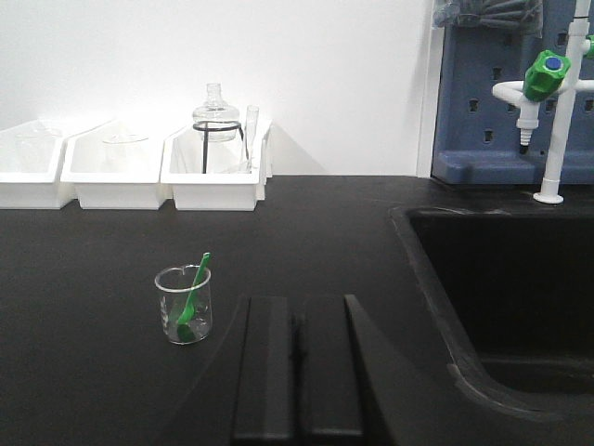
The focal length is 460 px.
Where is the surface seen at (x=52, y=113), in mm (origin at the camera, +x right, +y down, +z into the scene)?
(-484, -191, 905)

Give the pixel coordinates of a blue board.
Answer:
(473,103)

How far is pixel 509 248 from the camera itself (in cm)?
71.1

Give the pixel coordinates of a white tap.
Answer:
(559, 139)

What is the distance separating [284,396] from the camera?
0.081 m

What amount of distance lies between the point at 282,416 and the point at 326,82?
32.93 inches

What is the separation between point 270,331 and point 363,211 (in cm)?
63.5

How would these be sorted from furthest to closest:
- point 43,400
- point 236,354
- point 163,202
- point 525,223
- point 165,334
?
1. point 163,202
2. point 525,223
3. point 165,334
4. point 43,400
5. point 236,354

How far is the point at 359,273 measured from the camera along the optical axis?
21.33 inches

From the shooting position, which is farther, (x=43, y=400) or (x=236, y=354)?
(x=43, y=400)

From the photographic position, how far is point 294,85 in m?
0.869

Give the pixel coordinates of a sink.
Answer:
[520, 280]

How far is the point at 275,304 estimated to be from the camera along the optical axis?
11.1 cm

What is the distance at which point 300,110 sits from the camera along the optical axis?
883 millimetres

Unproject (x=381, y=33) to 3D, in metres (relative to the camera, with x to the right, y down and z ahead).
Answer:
(0.152, -0.320, 0.832)

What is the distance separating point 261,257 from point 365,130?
416 mm

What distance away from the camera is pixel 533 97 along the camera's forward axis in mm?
549

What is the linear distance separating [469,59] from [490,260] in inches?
13.99

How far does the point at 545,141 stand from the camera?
855mm

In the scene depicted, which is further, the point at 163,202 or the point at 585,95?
the point at 585,95
